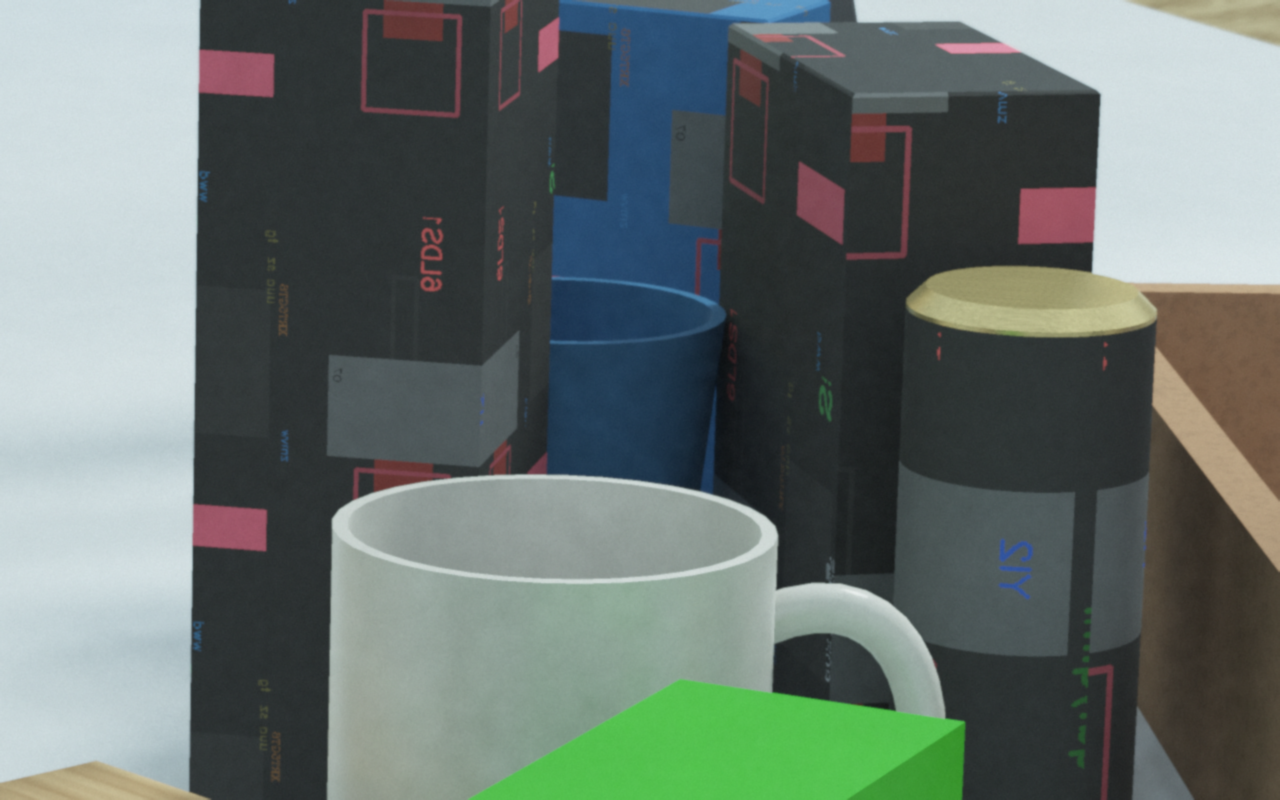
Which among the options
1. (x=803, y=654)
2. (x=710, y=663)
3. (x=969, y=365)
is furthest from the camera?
(x=803, y=654)

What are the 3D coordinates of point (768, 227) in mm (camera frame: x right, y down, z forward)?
(29, -39, 1299)

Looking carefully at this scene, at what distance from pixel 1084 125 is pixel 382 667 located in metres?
0.229

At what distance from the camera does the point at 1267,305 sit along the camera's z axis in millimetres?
1511

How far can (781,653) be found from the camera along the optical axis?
1299 millimetres

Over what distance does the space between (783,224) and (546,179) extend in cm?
5.8

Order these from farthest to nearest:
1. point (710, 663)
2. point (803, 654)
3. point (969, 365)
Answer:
point (803, 654)
point (969, 365)
point (710, 663)

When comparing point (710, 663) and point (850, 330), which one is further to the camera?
point (850, 330)

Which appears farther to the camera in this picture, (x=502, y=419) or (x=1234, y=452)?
(x=1234, y=452)

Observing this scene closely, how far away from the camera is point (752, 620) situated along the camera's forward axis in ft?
3.683

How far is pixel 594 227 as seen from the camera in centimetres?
140.4

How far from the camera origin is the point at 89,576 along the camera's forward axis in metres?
1.482

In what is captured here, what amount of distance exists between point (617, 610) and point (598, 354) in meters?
0.201

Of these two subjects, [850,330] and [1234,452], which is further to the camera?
[1234,452]

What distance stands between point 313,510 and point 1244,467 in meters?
0.226

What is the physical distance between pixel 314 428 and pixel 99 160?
85.1 centimetres

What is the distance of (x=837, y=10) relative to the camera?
157.7cm

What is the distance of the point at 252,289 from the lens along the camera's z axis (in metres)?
1.218

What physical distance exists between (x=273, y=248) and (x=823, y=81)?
0.130 m

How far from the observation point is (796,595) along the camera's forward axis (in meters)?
1.146

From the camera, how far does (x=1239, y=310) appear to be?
151.1cm

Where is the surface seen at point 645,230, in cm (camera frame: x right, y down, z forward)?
(0.1, -4.1, 139.9)

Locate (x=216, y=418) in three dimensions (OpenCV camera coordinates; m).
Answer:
(-0.091, 0.004, 1.226)
